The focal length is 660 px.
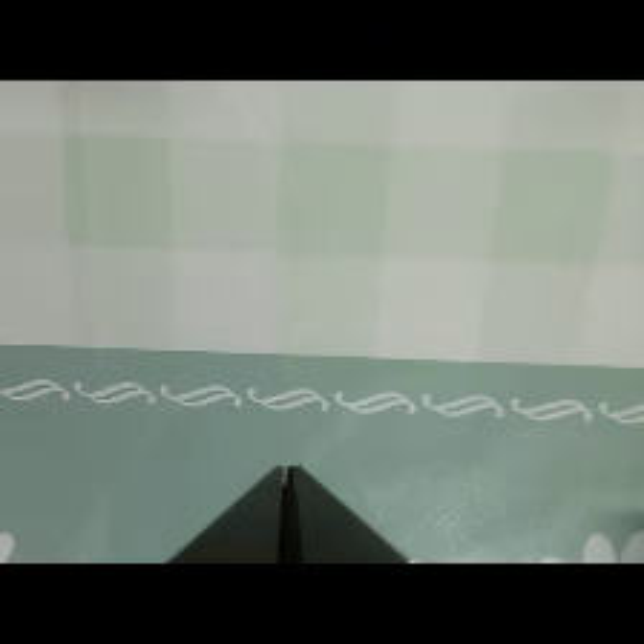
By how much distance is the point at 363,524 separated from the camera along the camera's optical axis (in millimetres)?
151

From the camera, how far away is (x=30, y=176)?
26.2 centimetres

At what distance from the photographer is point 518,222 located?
263 mm

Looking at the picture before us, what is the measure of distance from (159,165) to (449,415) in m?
0.162

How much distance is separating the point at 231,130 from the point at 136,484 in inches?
6.36

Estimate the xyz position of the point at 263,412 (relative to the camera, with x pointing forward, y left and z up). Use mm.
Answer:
(292, 7, -24)

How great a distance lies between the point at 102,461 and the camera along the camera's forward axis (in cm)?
30.1

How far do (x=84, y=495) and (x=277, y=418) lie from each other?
0.322ft

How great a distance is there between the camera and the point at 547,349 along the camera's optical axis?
0.279 metres

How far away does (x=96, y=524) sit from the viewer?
1.019 feet

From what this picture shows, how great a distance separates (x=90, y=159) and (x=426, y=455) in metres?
0.190

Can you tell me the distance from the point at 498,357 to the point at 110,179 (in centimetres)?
17.7

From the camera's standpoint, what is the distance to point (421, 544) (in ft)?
1.019

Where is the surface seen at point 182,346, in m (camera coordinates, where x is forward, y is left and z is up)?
(0.283, 0.042, 0.005)

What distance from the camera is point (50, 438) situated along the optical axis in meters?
0.298

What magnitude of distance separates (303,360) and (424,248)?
0.069m

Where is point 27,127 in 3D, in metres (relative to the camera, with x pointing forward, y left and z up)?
(0.257, 0.098, 0.089)

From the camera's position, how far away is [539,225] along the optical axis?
0.863 feet
